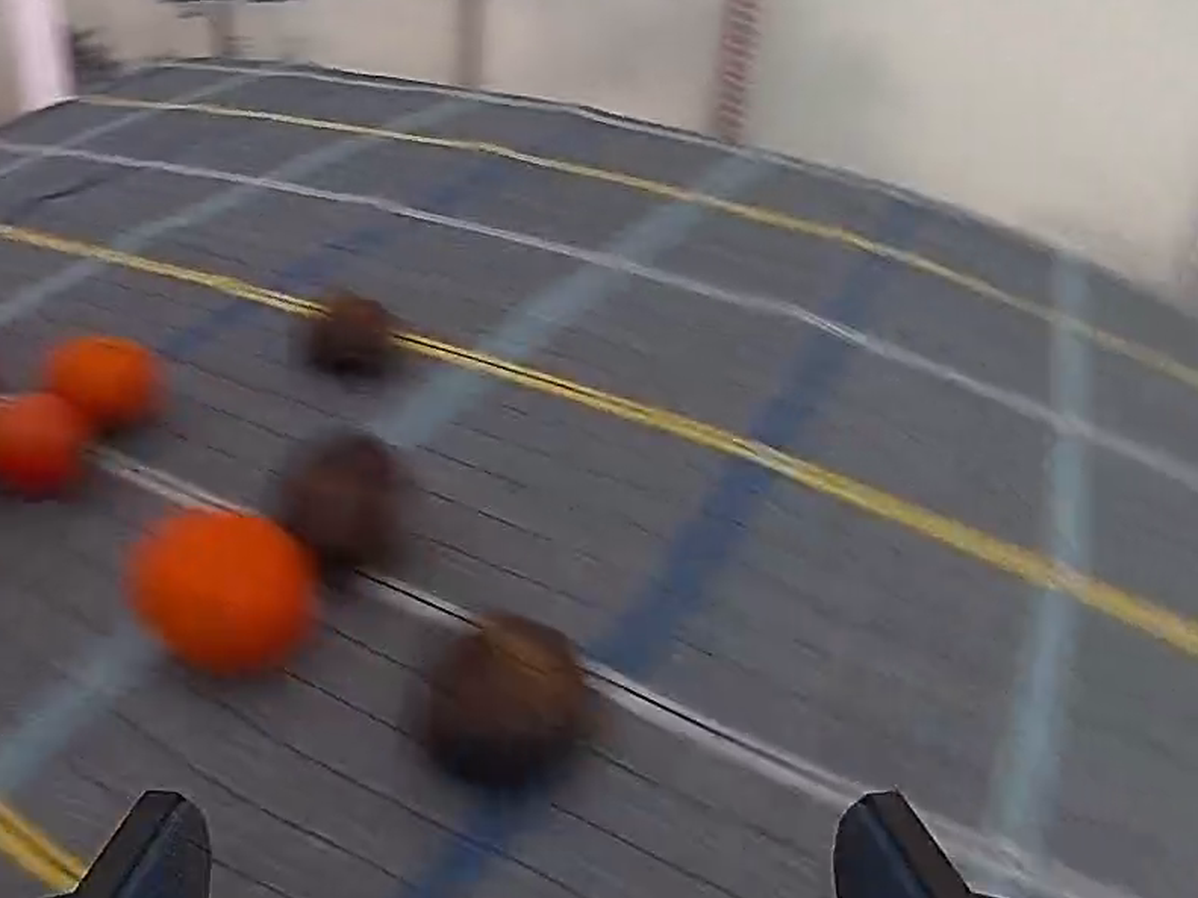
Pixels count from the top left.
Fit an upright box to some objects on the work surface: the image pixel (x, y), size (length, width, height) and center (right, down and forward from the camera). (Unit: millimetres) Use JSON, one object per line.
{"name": "dark brown round fruit", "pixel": [509, 698], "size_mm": [35, 31, 24], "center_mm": [-19, 57, 190]}
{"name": "orange fruit", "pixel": [227, 592], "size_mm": [43, 31, 31], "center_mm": [-87, 36, 202]}

